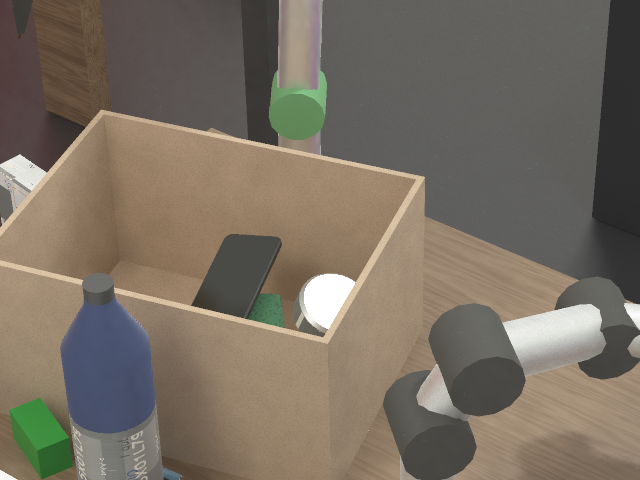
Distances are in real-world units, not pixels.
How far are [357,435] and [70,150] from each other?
0.46 meters

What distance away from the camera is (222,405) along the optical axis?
6.468ft

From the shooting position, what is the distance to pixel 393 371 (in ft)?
6.99

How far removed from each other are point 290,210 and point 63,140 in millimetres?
1710

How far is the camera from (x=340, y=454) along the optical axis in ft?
6.53

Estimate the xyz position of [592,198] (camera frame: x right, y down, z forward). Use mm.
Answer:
(524, -80, 3614)

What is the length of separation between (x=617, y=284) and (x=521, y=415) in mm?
1353

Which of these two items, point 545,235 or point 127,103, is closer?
point 545,235

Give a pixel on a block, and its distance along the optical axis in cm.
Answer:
[41, 438], 201.8 cm

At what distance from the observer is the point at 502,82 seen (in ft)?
12.94

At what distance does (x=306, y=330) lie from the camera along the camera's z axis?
2.06m

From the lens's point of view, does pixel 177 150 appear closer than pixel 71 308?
No

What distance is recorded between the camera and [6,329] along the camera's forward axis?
6.652 feet

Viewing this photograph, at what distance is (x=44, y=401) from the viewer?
2.08 m

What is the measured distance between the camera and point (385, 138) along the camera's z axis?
12.427 feet

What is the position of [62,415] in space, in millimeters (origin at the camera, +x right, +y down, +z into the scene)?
(-284, 194, 2077)

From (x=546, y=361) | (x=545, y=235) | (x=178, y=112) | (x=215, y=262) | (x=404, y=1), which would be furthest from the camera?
(x=404, y=1)

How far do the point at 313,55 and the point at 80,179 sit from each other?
0.31m
